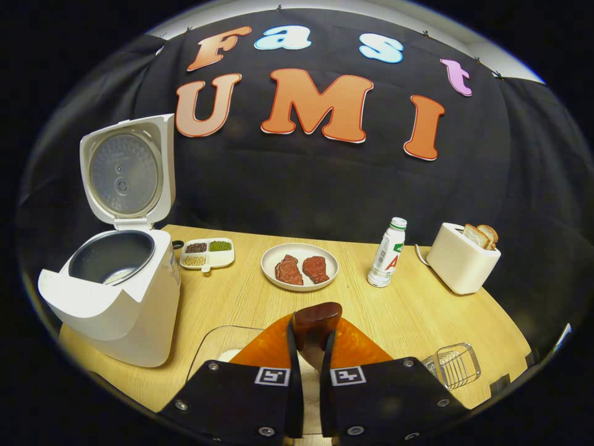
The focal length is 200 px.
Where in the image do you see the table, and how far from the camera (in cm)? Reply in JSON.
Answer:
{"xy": [405, 310], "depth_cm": 36.3}

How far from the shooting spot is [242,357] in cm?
7.6

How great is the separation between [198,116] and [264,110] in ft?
0.934

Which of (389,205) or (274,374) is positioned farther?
(389,205)

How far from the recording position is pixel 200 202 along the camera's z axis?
2.551 feet

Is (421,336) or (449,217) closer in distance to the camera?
(421,336)

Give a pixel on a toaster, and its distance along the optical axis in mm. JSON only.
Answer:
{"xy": [461, 259], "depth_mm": 391}

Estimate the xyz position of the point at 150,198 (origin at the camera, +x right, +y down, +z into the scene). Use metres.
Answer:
(-0.296, -0.057, 0.317)

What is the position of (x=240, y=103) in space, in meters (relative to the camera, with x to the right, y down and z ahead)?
(-0.216, -0.496, 0.584)

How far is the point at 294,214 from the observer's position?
75.2 centimetres

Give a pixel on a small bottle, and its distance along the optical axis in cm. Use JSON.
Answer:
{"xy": [388, 253], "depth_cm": 42.0}

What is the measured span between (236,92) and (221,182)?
410 mm

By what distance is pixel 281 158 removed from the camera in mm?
666

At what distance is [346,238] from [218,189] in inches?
22.08

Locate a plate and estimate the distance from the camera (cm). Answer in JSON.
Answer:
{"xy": [299, 267], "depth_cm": 52.5}

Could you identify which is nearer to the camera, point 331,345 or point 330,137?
point 331,345

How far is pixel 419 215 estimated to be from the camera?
0.694m

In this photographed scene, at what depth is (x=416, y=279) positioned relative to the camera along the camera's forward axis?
0.478 metres

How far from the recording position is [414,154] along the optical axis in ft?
1.967

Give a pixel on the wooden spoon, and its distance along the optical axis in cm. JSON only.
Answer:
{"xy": [315, 322], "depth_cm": 10.3}

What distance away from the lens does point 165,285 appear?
26.6cm

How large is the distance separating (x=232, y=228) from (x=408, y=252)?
27.84 inches

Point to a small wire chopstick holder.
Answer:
(458, 364)
